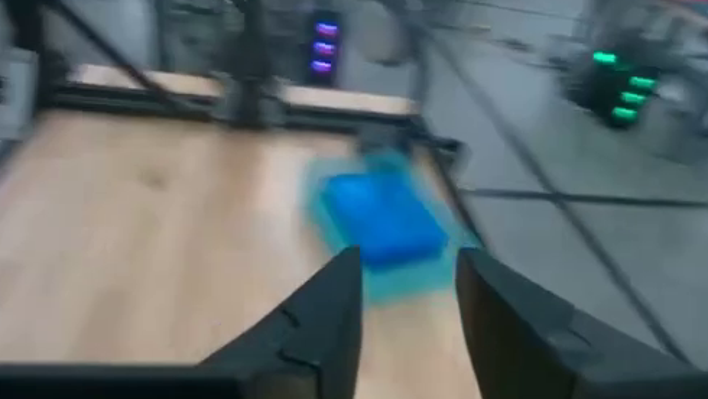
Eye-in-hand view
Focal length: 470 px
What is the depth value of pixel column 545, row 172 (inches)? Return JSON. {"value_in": 109.2}
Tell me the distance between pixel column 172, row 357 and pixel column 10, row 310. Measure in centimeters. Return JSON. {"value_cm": 19.4}
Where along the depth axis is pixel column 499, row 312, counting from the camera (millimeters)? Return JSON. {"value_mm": 74}
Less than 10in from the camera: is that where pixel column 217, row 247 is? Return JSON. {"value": false}
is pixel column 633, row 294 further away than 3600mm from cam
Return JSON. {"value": false}
